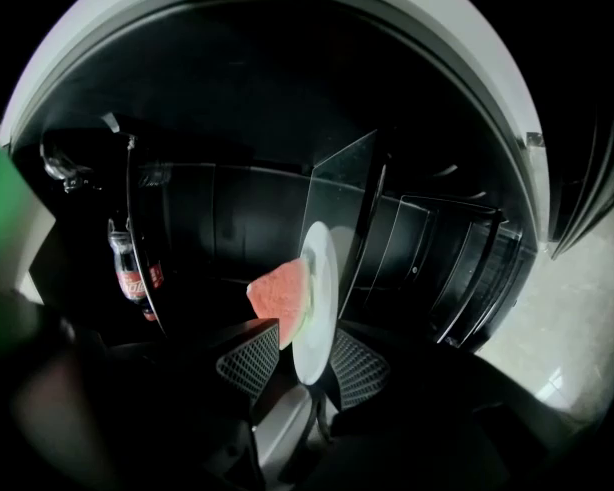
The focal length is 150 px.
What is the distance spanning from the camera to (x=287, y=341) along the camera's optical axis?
134 mm

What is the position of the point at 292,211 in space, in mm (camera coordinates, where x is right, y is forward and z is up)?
(-31, 314, 72)

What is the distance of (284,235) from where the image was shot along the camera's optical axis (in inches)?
13.02

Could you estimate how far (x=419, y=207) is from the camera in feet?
1.234

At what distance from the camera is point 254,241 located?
0.326 meters

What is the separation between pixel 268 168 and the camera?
0.274 meters

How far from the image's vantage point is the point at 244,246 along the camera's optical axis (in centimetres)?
32.6

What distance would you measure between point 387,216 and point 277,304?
0.356 meters

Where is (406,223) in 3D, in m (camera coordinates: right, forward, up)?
(0.284, 0.387, 0.063)

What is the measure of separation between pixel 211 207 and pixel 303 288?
0.898 ft

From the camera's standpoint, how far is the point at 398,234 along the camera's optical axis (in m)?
0.393

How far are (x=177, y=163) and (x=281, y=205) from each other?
0.248m

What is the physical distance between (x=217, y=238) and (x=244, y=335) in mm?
302

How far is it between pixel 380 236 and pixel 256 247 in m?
0.319

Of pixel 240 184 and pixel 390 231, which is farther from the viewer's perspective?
pixel 390 231

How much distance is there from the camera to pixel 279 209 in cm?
30.9

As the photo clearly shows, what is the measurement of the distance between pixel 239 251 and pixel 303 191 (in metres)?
0.196

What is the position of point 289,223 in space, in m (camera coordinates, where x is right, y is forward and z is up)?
(-0.038, 0.323, 0.048)

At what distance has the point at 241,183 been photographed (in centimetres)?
27.6

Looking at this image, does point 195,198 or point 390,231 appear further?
point 390,231
